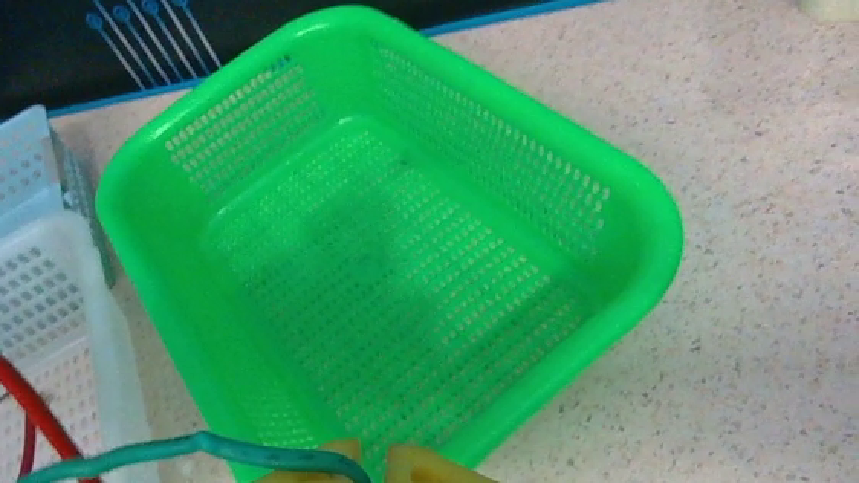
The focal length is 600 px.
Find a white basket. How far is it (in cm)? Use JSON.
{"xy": [31, 292], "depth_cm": 46.8}
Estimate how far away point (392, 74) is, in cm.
47.7
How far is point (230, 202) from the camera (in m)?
0.532
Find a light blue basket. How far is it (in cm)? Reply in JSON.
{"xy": [14, 175], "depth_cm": 62.0}
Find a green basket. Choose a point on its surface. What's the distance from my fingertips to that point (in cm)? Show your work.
Where the fingertips would meet: pixel (381, 479), depth ≈ 9.3 cm
Green basket: pixel (381, 251), depth ≈ 45.8 cm
Forward = object depth - fingertip depth = 45.8 - 9.3 = 36.5 cm
Right of the fingertips ≈ 0.6 cm
Down from the fingertips ≈ -3.9 cm
Straight-line distance = sqrt(forward^2 + right^2 + down^2) = sqrt(36.5^2 + 0.6^2 + (-3.9)^2) = 36.7 cm
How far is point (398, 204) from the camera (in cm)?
47.9
